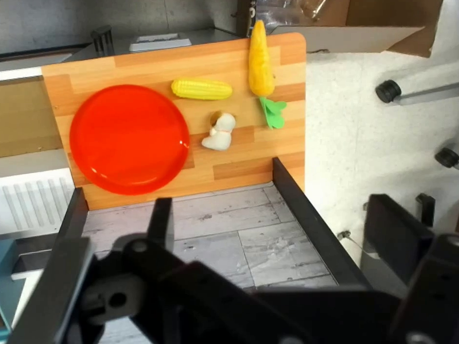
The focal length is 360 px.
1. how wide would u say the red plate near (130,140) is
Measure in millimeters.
188 mm or so.
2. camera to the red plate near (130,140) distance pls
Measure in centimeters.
57.1 cm from the camera.
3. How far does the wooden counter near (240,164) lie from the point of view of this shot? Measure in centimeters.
I'd estimate 61.1 cm.
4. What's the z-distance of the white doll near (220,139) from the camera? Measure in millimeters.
The white doll near (220,139) sits about 562 mm away.
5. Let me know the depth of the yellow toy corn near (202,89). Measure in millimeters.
Looks like 527 mm.
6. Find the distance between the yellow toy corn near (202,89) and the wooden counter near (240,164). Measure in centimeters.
They're about 15.2 cm apart.
